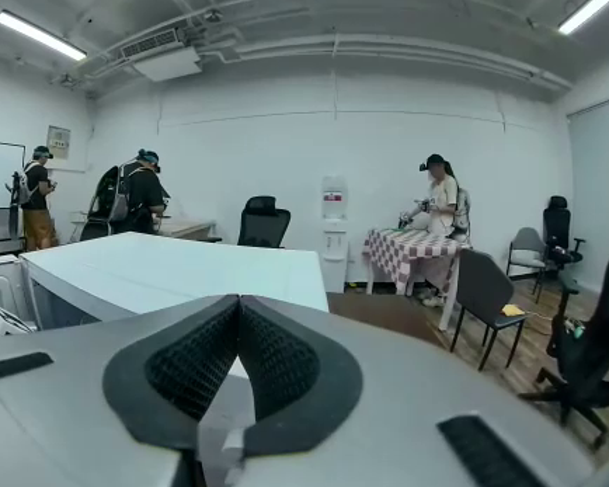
Of the spot at pixel (121, 251) and the spot at pixel (284, 131), the one in front from the camera's view is the spot at pixel (121, 251).
Comparing the spot at pixel (115, 287) and the spot at pixel (345, 87), the more distant object is the spot at pixel (345, 87).
Looking through the camera, the spot at pixel (404, 75) is about 2.20 meters away.
The camera sees the spot at pixel (128, 128) at a depth of 2.29 meters.
